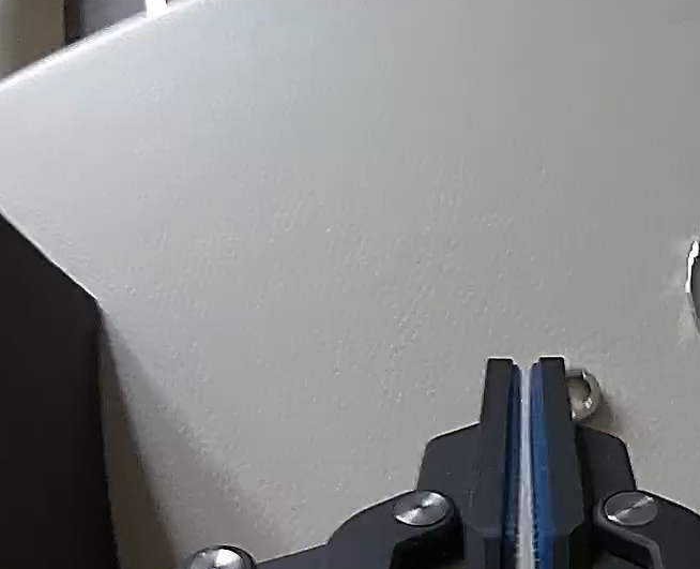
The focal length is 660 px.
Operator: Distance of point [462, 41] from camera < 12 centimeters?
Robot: no
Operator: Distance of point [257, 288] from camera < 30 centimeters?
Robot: yes
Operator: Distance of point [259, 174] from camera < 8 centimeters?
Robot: no
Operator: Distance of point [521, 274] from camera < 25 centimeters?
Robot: yes
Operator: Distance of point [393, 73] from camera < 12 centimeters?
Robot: no
